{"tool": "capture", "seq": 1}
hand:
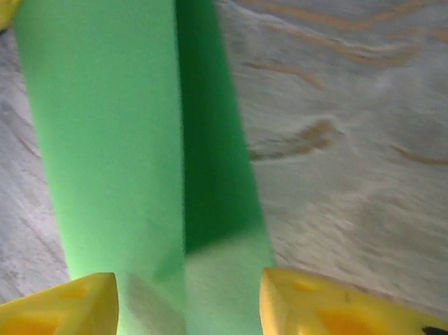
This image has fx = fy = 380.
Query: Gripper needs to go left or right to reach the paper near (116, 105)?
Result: Left.
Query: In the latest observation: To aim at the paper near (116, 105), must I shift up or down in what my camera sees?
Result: Up.
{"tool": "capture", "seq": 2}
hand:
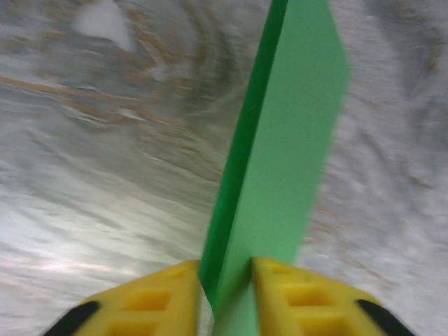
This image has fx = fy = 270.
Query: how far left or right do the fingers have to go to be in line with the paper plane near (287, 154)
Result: Right 2.4 cm.
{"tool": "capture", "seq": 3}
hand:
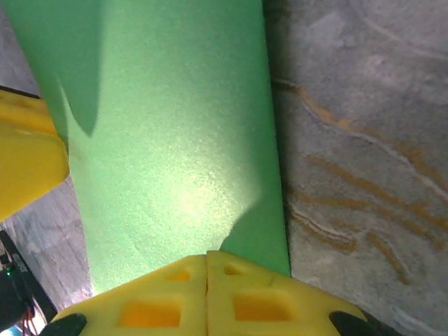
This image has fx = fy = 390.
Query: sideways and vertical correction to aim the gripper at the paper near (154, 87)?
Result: Left 1.2 cm, then up 4.4 cm.
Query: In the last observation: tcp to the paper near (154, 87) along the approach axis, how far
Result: 1.0 cm.
